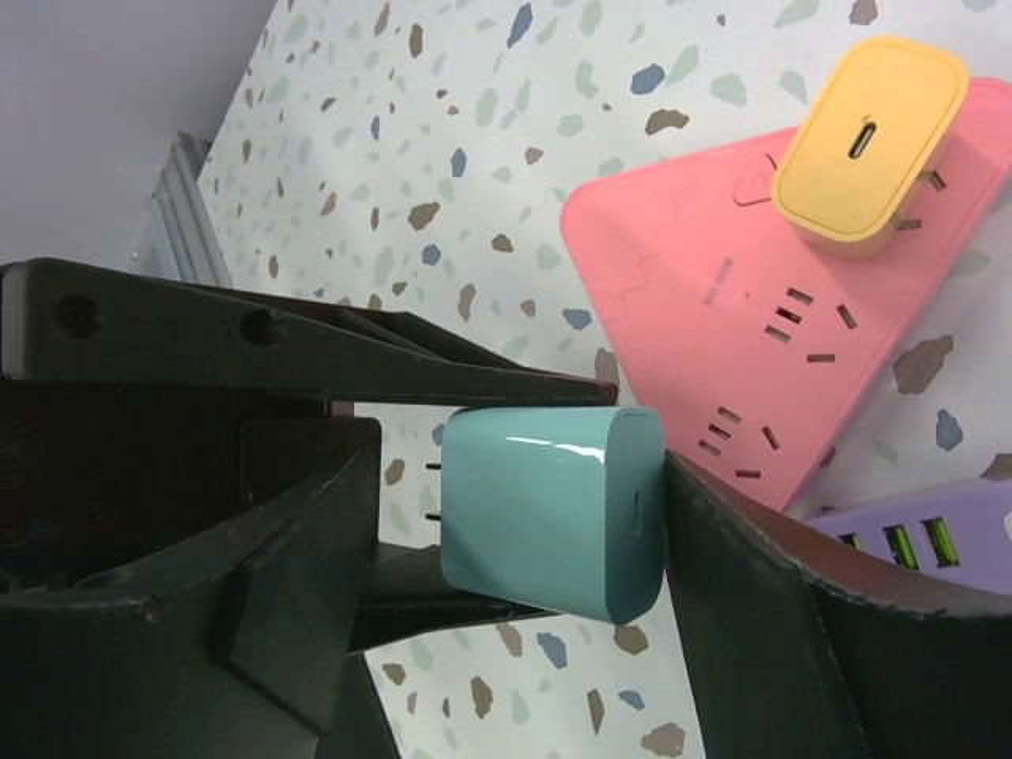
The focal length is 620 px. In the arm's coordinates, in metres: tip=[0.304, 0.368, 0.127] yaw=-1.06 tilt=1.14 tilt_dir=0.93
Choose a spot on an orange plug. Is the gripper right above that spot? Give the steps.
Orange plug: pixel (870, 143)
Where the gripper would land: (512, 463)
Gap right in the picture ≈ 0.073 m
Gap up in the picture ≈ 0.071 m
Picture right, in the arm's axes = (cos(yaw), sin(yaw)) = (cos(-1.06), sin(-1.06)) = (0.489, -0.872)
Picture up, in the arm's axes = (-sin(yaw), cos(yaw)) = (0.872, 0.489)
Move = gap right · picture right + gap up · picture up = 0.073 · (0.489, -0.872) + 0.071 · (0.872, 0.489) = (0.098, -0.029) m
Goal = tip + move = (0.304, 0.368) + (0.098, -0.029) = (0.402, 0.339) m
Distance to move = √(0.098² + (-0.029)²) = 0.102 m
Lined up (within 0.02 m)? 0.102 ≥ 0.02, so no
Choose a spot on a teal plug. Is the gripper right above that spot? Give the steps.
Teal plug: pixel (546, 508)
Where the gripper would land: (512, 463)
Gap right in the picture ≈ 0.022 m
Gap up in the picture ≈ -0.008 m
Picture right, in the arm's axes = (cos(yaw), sin(yaw)) = (cos(-1.06), sin(-1.06)) = (0.489, -0.872)
Picture up, in the arm's axes = (-sin(yaw), cos(yaw)) = (0.872, 0.489)
Move = gap right · picture right + gap up · picture up = 0.022 · (0.489, -0.872) + (-0.008) · (0.872, 0.489) = (0.004, -0.023) m
Goal = tip + move = (0.304, 0.368) + (0.004, -0.023) = (0.308, 0.345) m
Distance to move = √(0.004² + (-0.023)²) = 0.023 m
Lined up (within 0.02 m)? 0.023 ≥ 0.02, so no
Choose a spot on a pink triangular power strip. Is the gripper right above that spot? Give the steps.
Pink triangular power strip: pixel (759, 301)
Where the gripper would land: (512, 463)
Gap right in the picture ≈ 0.034 m
Gap up in the picture ≈ 0.049 m
Picture right, in the arm's axes = (cos(yaw), sin(yaw)) = (cos(-1.06), sin(-1.06)) = (0.489, -0.872)
Picture up, in the arm's axes = (-sin(yaw), cos(yaw)) = (0.872, 0.489)
Move = gap right · picture right + gap up · picture up = 0.034 · (0.489, -0.872) + 0.049 · (0.872, 0.489) = (0.059, -0.006) m
Goal = tip + move = (0.304, 0.368) + (0.059, -0.006) = (0.363, 0.362) m
Distance to move = √(0.059² + (-0.006)²) = 0.059 m
Lined up (within 0.02 m)? 0.059 ≥ 0.02, so no
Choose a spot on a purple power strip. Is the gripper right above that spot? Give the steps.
Purple power strip: pixel (933, 536)
Where the gripper would land: (512, 463)
Gap right in the picture ≈ 0.073 m
Gap up in the picture ≈ -0.019 m
Picture right, in the arm's axes = (cos(yaw), sin(yaw)) = (cos(-1.06), sin(-1.06)) = (0.489, -0.872)
Picture up, in the arm's axes = (-sin(yaw), cos(yaw)) = (0.872, 0.489)
Move = gap right · picture right + gap up · picture up = 0.073 · (0.489, -0.872) + (-0.019) · (0.872, 0.489) = (0.019, -0.073) m
Goal = tip + move = (0.304, 0.368) + (0.019, -0.073) = (0.323, 0.295) m
Distance to move = √(0.019² + (-0.073)²) = 0.075 m
Lined up (within 0.02 m)? 0.075 ≥ 0.02, so no
